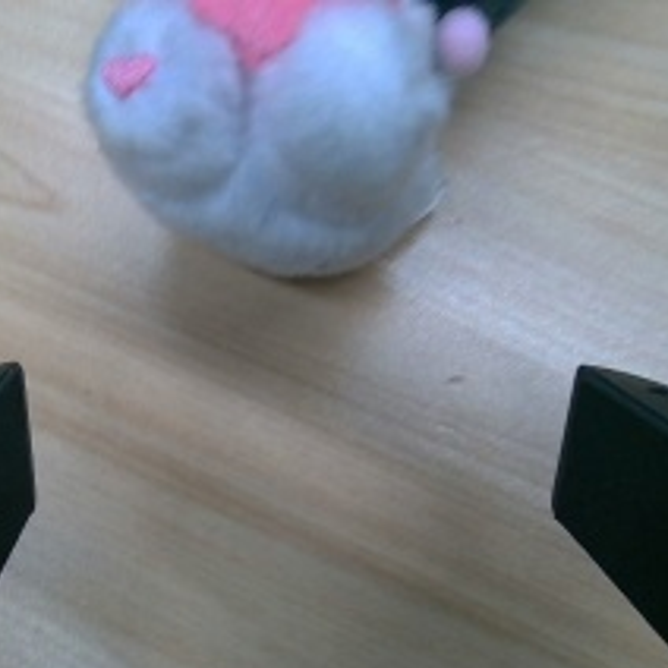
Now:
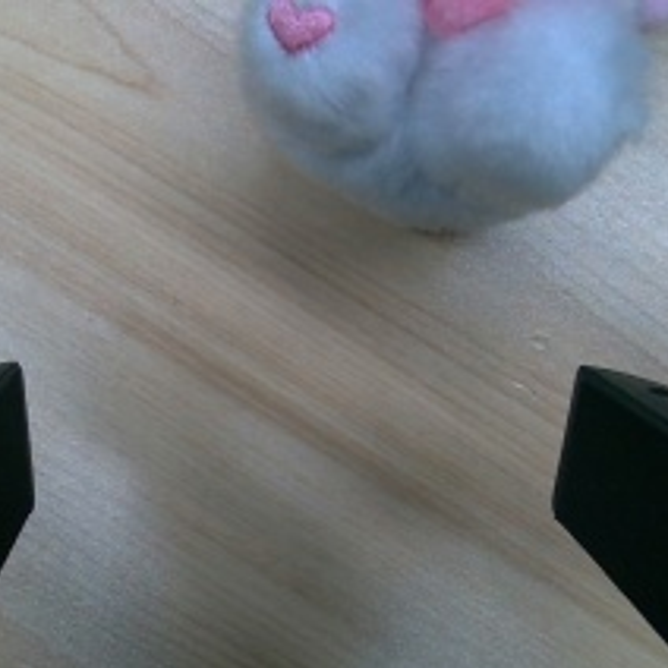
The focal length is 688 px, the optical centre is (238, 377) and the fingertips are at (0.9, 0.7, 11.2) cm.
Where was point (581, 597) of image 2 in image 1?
[567, 656]
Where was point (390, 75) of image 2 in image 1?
[217, 104]
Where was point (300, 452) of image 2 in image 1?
[228, 529]
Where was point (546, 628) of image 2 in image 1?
out of view
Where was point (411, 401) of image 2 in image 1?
[336, 460]
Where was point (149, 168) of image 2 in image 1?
[54, 273]
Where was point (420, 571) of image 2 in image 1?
[381, 651]
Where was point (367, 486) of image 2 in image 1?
[305, 558]
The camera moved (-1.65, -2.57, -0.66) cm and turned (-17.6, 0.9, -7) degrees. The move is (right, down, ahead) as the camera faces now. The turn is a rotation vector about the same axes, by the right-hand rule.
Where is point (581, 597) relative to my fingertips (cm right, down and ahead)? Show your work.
In image 1: (567, 656)
Lens distortion: small
Corrected for the turn = (567, 656) rotated by (17.6, -0.9, 7) degrees = (508, 464)
Shift in y = 464 − 597 = -133 px
Pixels from centre = 464 − 377 = 87 px
Depth = (focal length × move down − pixels from centre × move ahead) ÷ shift = (688 × (-2.57) − 87 × (-0.66)) ÷ (-133) = (-1768.16 − (-57.42)) ÷ (-133) = -1710.74 ÷ (-133) = 12.9 cm
Right of the camera = (x − centre x) × depth ÷ focal length = (581 − 238) × 12.9 ÷ 688 = 6.4 cm
Down from the camera = (y − centre y) × depth ÷ focal length = (597 − 377) × 12.9 ÷ 688 = 4.1 cm
From the fingertips = (right, down, depth) − fingertips = (6.4, 4.1, 12.9) − (0.9, 0.7, 11.2) = (5.5, 3.4, 1.7) cm
Between the fingers? no
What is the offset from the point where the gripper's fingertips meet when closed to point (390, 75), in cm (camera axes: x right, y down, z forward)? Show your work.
In image 1: (217, 104)
Lens distortion: small
Corrected for the turn = (217, 104) rotated by (17.6, -0.9, 7) degrees = (256, -186)
Shift in y = -186 − 75 = -261 px
Pixels from centre = -186 − 377 = -563 px
Depth = (focal length × move down − pixels from centre × move ahead) ÷ shift = (688 × (-2.57) − (-563) × (-0.66)) ÷ (-261) = (-1768.16 − 371.58) ÷ (-261) = -2139.74 ÷ (-261) = 8.2 cm
Right of the camera = (x − centre x) × depth ÷ focal length = (390 − 238) × 8.2 ÷ 688 = 1.8 cm
Down from the camera = (y − centre y) × depth ÷ focal length = (75 − 377) × 8.2 ÷ 688 = -3.6 cm
From the fingertips = (right, down, depth) − fingertips = (1.8, -3.6, 8.2) − (0.9, 0.7, 11.2) = (0.9, -4.3, -3.0) cm
Between the fingers? no
